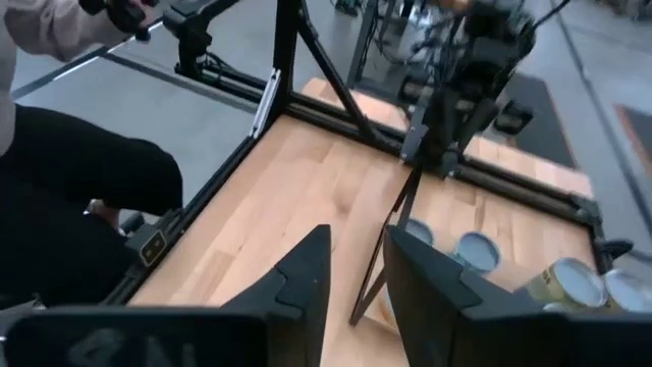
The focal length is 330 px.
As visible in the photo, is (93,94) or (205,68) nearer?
(205,68)

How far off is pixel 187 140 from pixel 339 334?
1.382m

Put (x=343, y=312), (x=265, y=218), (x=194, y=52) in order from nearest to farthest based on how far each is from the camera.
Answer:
(x=343, y=312) → (x=265, y=218) → (x=194, y=52)

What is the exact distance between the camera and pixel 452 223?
0.634 m

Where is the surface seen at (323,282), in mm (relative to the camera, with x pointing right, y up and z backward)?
(0, -24, -79)

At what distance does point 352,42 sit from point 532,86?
1.850 metres

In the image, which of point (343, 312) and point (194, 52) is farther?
point (194, 52)

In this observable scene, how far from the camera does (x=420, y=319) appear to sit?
7.2 cm

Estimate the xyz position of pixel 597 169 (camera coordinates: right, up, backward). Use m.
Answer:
(2.074, 0.105, -2.460)

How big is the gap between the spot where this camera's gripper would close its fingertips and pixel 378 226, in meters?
0.502

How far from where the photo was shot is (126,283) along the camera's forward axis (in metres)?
0.462

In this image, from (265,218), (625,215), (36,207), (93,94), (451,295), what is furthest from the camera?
(625,215)

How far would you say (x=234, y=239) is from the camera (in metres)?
0.539

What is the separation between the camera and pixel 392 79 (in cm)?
231.2

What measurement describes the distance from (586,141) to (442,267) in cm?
339.6

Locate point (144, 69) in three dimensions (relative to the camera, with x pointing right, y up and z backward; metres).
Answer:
(-1.055, 0.662, -1.887)

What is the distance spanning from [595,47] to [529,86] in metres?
1.784

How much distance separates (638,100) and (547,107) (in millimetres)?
1234

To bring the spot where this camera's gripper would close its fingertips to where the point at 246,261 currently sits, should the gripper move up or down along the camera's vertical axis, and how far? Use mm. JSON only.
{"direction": "down", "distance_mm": 105}

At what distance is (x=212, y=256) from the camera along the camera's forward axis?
0.514 meters

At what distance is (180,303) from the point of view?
0.461 m

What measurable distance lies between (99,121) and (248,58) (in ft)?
3.322

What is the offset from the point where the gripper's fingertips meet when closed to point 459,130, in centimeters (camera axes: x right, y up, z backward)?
(17.9, 9.2, -34.9)

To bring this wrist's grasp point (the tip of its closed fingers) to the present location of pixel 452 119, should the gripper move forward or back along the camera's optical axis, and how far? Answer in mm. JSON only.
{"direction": "forward", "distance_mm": 335}

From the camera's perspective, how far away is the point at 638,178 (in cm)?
247.1

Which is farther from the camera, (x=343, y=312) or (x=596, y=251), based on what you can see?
(x=596, y=251)

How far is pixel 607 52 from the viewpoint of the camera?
3.943 m
